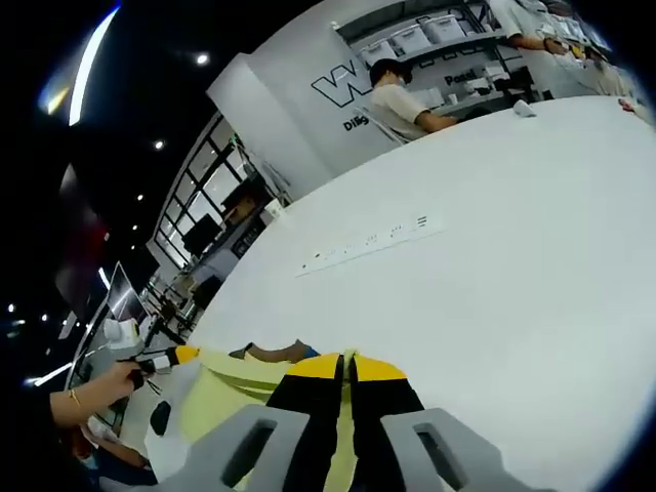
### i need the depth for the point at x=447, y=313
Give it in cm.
Roughly 17.4 centimeters.

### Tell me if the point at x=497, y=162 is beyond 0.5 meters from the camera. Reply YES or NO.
NO.

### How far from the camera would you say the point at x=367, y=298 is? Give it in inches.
Roughly 9.9 inches.

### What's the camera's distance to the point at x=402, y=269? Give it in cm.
Roughly 25.5 centimeters.

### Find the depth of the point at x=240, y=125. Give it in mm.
Roughly 2072 millimeters.

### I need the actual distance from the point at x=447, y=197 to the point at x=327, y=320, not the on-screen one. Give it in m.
Roughly 0.264 meters.

